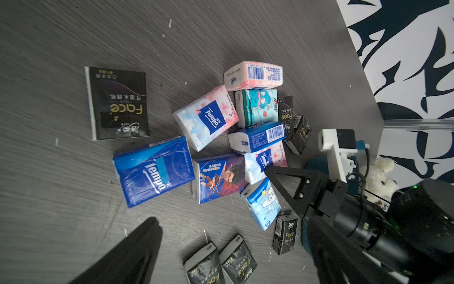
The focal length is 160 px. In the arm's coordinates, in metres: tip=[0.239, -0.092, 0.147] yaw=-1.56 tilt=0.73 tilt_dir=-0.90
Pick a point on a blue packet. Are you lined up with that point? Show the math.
Blue packet: pixel (153, 169)
Going straight down, the gripper lands at: (177, 180)
Gap right in the picture ≈ -0.025 m
Gap up in the picture ≈ 0.016 m
Picture right, in the arm's axes = (cos(yaw), sin(yaw)) = (cos(-1.56), sin(-1.56)) = (0.011, -1.000)
Picture up, in the arm's axes = (-sin(yaw), cos(yaw)) = (1.000, 0.011)
Move = gap right × picture right + gap up × picture up = -0.025 × (0.011, -1.000) + 0.016 × (1.000, 0.011) = (0.016, 0.025) m
Goal = tip + move = (0.239, -0.092) + (0.016, 0.025) = (0.255, -0.067) m
Distance to move = √(0.016² + 0.025²) = 0.030 m
Lined up (within 0.02 m)? 0.030 ≥ 0.02, so no
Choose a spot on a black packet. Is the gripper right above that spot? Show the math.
Black packet: pixel (238, 262)
Going straight down, the gripper lands at: (177, 180)
Gap right in the picture ≈ 0.094 m
Gap up in the picture ≈ -0.142 m
Picture right, in the arm's axes = (cos(yaw), sin(yaw)) = (cos(-1.56), sin(-1.56)) = (0.011, -1.000)
Picture up, in the arm's axes = (-sin(yaw), cos(yaw)) = (1.000, 0.011)
Move = gap right × picture right + gap up × picture up = 0.094 × (0.011, -1.000) + (-0.142) × (1.000, 0.011) = (-0.141, -0.096) m
Goal = tip + move = (0.239, -0.092) + (-0.141, -0.096) = (0.098, -0.188) m
Distance to move = √((-0.141)² + (-0.096)²) = 0.171 m
Lined up (within 0.02 m)? 0.171 ≥ 0.02, so no
